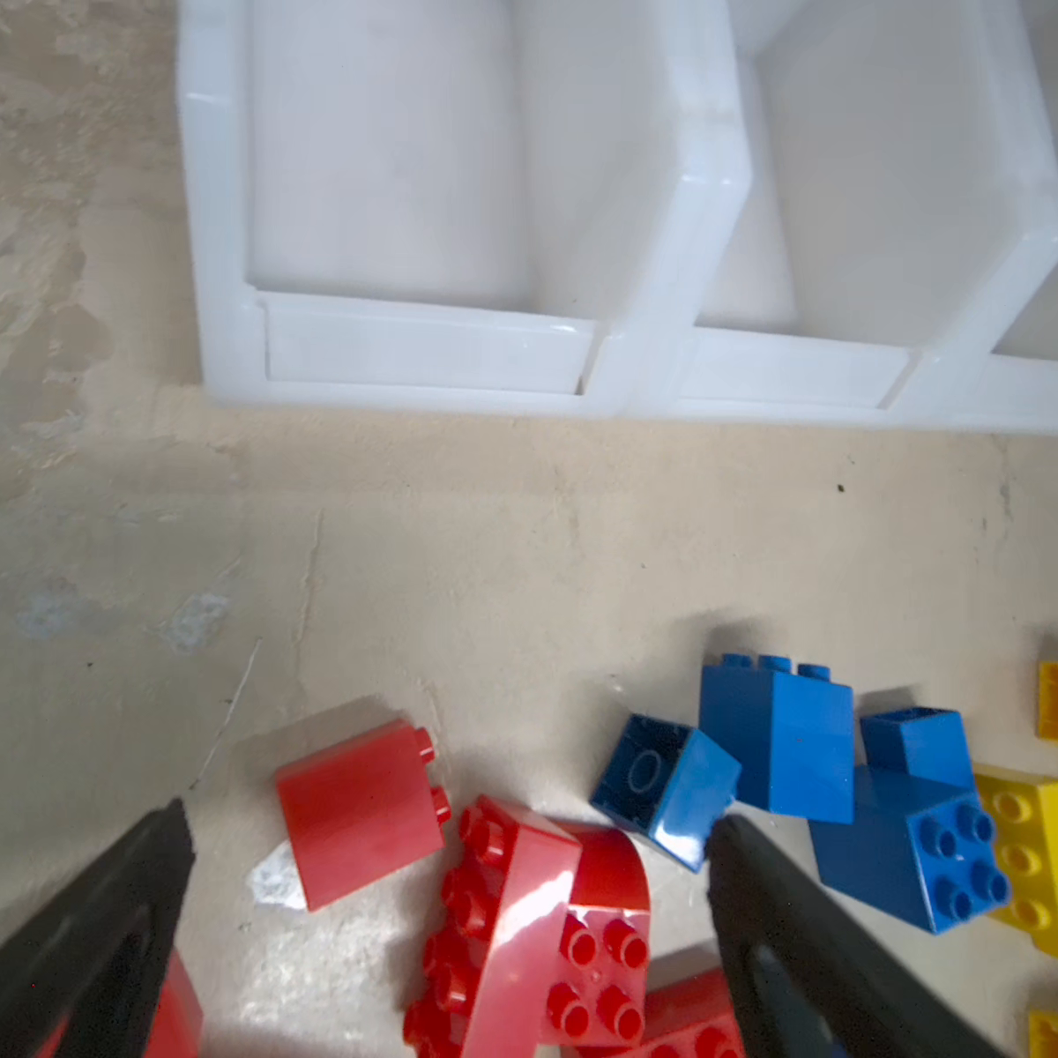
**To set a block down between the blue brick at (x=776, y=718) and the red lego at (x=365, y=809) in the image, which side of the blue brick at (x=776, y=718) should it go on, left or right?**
left

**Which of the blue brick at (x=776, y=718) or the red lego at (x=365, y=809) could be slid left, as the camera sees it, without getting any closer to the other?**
the red lego

